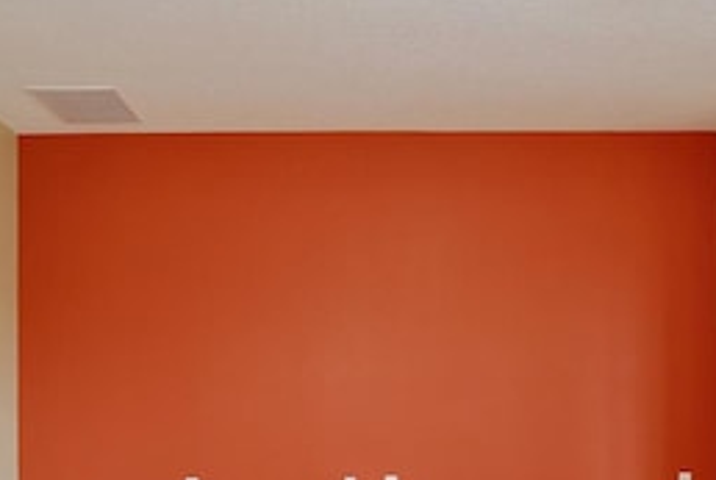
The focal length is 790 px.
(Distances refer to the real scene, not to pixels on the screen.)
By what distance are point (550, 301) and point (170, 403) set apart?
2669 millimetres

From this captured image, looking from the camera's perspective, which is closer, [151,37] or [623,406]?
[151,37]

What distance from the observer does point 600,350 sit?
17.5 feet

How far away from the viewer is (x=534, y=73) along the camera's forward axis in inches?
174

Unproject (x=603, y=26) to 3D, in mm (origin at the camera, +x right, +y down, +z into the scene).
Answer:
(1134, -961, 3841)

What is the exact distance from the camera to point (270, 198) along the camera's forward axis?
17.8ft

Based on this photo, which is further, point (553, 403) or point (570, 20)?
point (553, 403)

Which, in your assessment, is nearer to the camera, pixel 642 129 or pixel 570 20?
pixel 570 20

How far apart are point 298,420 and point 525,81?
8.37 feet

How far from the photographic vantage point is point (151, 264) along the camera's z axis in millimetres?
5340

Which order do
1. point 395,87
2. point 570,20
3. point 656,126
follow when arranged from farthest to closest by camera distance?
1. point 656,126
2. point 395,87
3. point 570,20

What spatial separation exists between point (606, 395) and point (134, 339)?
3.22 metres

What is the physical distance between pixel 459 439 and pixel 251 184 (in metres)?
2.23

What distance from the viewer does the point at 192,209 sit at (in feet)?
17.7

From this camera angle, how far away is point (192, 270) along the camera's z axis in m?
5.34

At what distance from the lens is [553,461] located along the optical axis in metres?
5.20

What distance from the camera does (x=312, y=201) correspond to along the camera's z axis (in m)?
5.42

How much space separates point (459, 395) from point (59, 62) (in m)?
3.14

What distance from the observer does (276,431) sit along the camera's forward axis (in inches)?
204

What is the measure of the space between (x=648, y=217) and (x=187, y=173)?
10.3 feet

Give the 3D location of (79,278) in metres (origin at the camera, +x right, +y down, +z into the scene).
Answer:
(-1.89, 0.28, 5.32)

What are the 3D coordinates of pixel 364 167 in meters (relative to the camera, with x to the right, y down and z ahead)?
(0.04, -0.46, 5.47)

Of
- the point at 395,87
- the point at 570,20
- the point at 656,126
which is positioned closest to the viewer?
the point at 570,20
